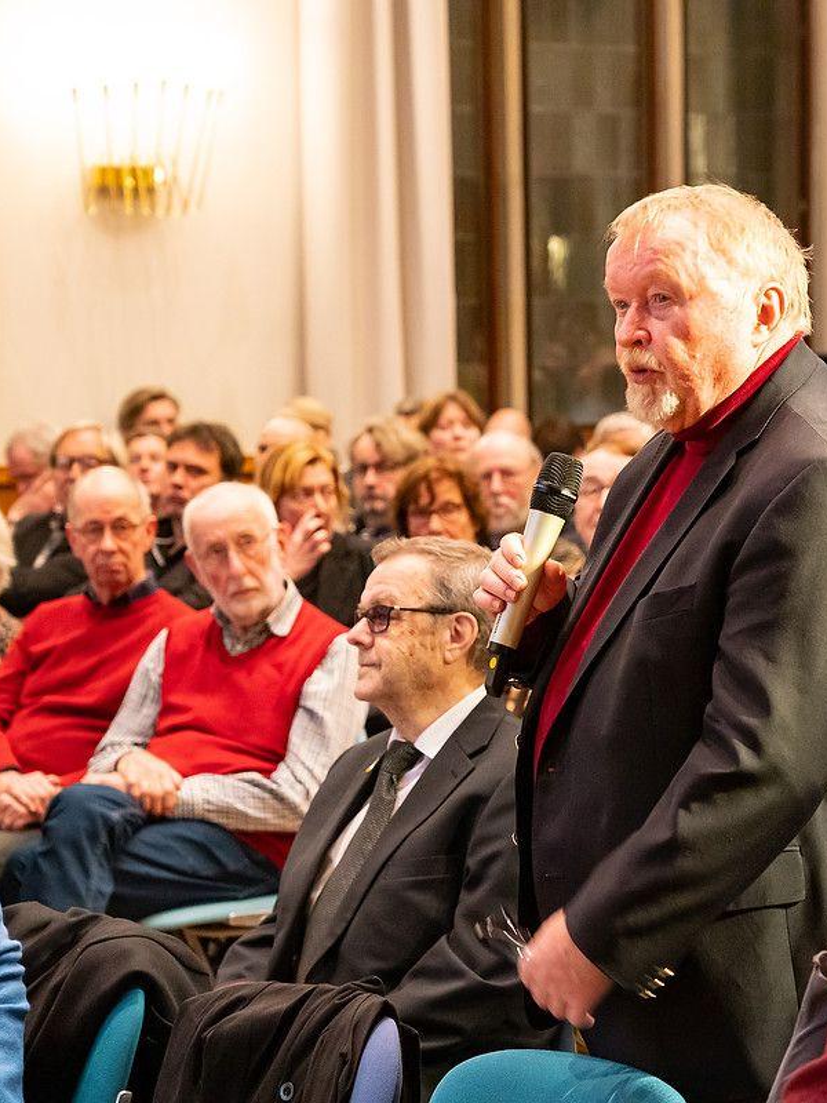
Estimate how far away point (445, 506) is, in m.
5.539
